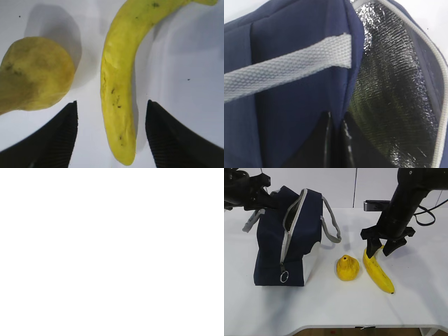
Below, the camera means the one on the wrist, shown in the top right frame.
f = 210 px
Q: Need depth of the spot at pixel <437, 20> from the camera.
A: 61.9 cm
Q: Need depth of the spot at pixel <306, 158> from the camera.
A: 7.5 cm
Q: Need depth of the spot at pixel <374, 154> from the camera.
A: 7.8 cm
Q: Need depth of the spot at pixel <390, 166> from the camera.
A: 7.2 cm
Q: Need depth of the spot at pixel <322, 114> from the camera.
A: 11.2 cm
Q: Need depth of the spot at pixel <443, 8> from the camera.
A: 65.5 cm
